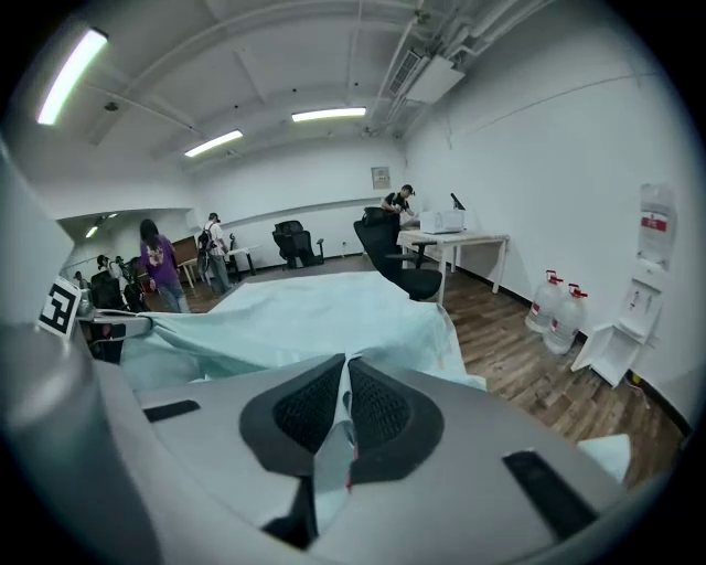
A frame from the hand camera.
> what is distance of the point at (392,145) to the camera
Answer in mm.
Roughly 3375 mm
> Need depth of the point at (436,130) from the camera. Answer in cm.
Roughly 217.0 cm
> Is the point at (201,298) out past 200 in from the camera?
No
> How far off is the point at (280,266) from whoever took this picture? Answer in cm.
Roughly 424.3 cm
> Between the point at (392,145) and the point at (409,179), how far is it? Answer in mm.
Roughly 982 mm
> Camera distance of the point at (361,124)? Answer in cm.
Roughly 284.1 cm
